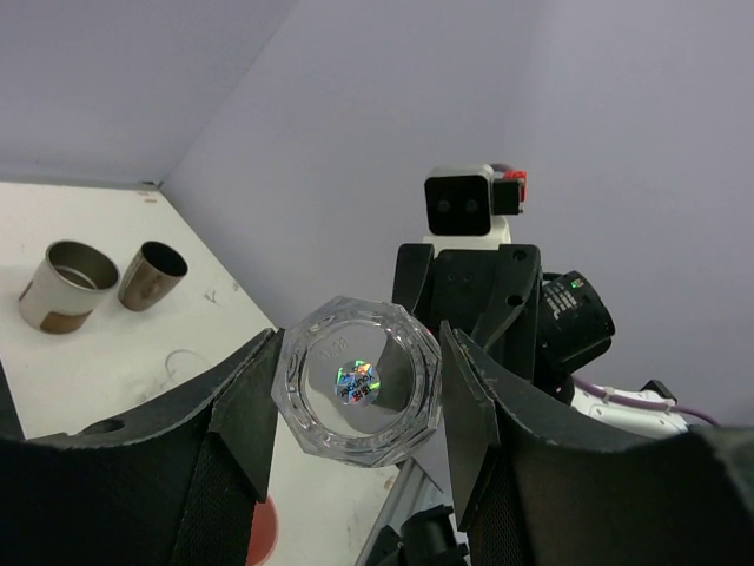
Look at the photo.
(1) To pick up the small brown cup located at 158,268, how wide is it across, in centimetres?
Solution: About 5.8 centimetres.
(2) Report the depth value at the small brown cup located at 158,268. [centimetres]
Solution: About 62.2 centimetres.
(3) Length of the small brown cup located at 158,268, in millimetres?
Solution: About 98 millimetres.
